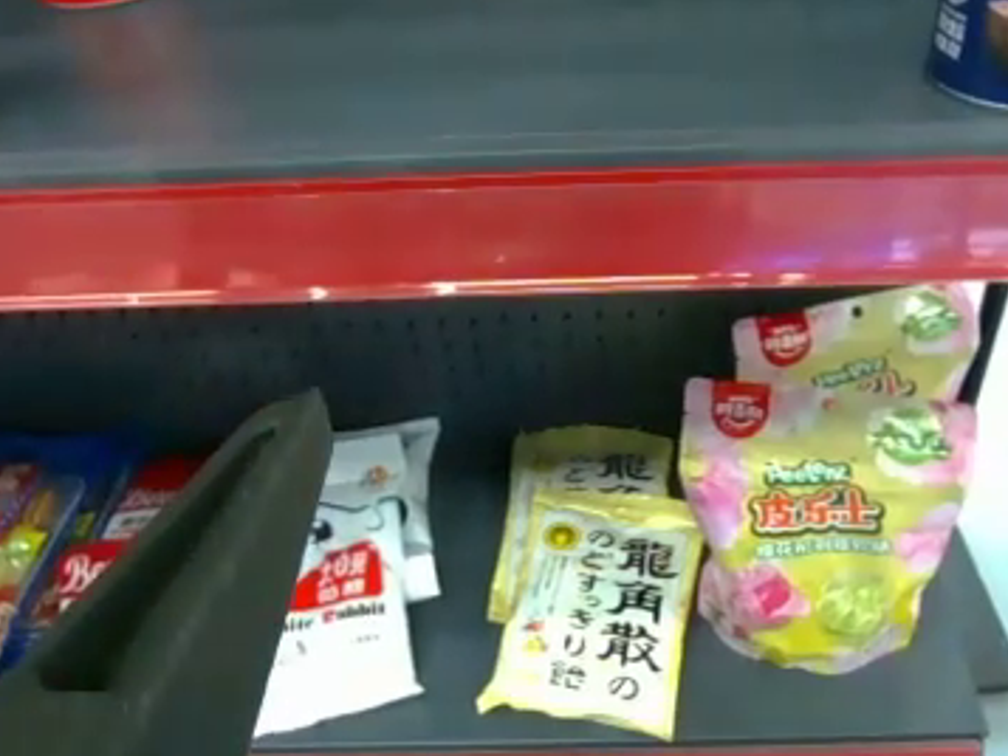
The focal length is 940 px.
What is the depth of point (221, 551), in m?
0.095
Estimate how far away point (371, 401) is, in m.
0.802
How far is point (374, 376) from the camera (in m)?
0.783
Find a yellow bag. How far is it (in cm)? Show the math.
Position in the image: (591, 641)
Opposite edges: (520, 596), (687, 622)
Size in the image = sqrt((687 - 520)**2 + (622 - 596)**2) = 169 px
Physical size ~ 12.1 cm
Distance = focal length * physical size / size in the image = 940 * 12.1 / 169 = 67.3 cm
